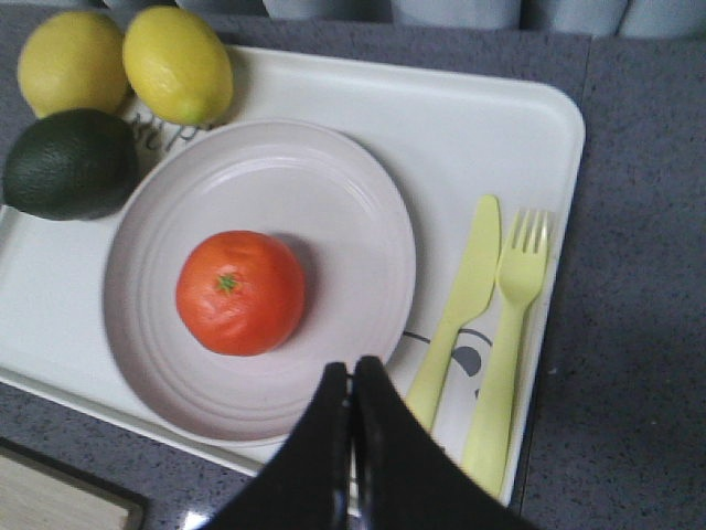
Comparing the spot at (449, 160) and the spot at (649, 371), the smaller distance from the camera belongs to the spot at (649, 371).
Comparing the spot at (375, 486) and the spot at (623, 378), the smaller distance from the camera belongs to the spot at (375, 486).
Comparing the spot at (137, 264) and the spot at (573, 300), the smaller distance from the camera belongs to the spot at (573, 300).
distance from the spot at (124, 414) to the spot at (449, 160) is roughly 0.253 m
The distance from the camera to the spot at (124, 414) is 0.332 m.
